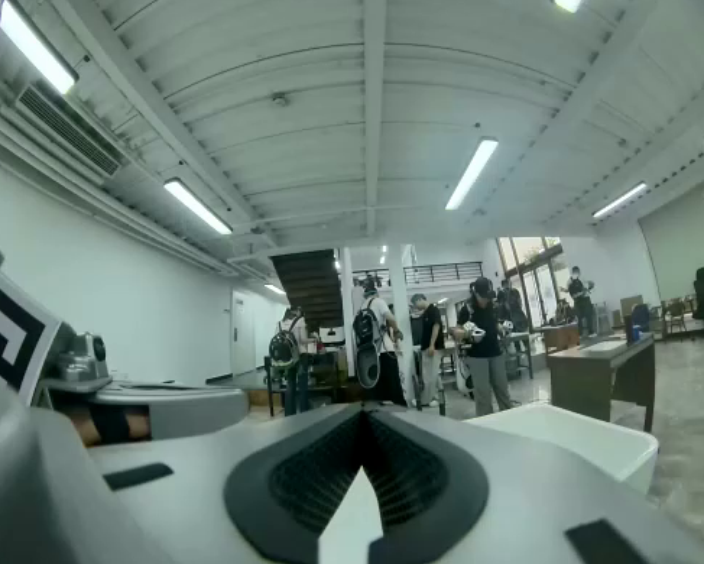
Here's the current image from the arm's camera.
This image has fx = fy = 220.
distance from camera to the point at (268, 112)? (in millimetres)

It's roughly 1509 millimetres from the lens.

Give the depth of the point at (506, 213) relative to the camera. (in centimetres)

319.9 centimetres, roughly.

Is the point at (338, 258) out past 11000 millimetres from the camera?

no

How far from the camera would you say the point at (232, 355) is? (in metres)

The depth is 4.300 metres.

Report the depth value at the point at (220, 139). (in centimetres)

I'd estimate 167.5 centimetres.

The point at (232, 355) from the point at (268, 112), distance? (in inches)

I'd say 178.2 inches.

